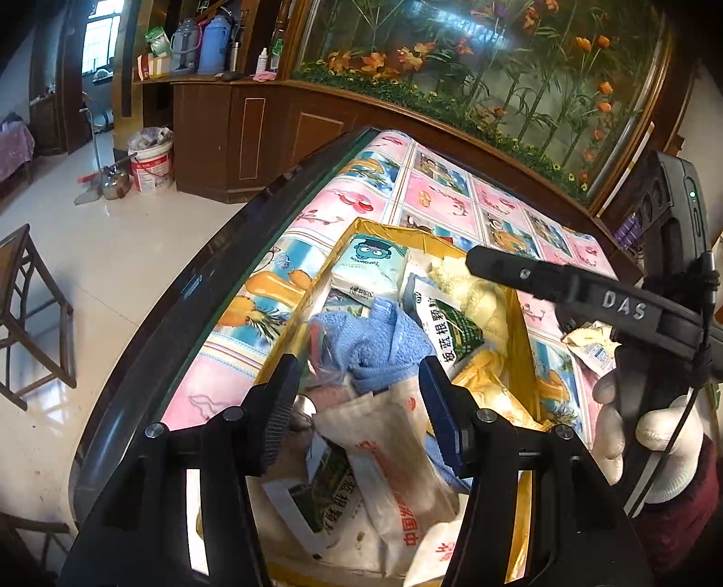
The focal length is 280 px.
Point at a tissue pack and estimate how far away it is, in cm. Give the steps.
Position in the image: (371, 267)
Edges: (338, 260), (400, 280)
Apparent span = √((400 - 338)² + (280 - 260)²) = 65 px
Physical span ≈ 5.2 cm
Distance = focal length × physical span / apparent span = 280 × 5.2 / 65 = 22.4 cm
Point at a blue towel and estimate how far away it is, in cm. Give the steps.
Position in the image: (384, 343)
Edges: (333, 360), (414, 322)
Apparent span = √((414 - 333)² + (360 - 322)²) = 89 px
Physical span ≈ 5.6 cm
Distance = focal length × physical span / apparent span = 280 × 5.6 / 89 = 17.6 cm
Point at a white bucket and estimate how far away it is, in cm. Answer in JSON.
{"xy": [152, 163], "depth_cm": 116.0}
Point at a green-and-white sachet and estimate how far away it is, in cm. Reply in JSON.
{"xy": [452, 339], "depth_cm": 18.6}
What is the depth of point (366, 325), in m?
0.17
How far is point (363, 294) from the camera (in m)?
0.21
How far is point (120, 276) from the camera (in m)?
0.93
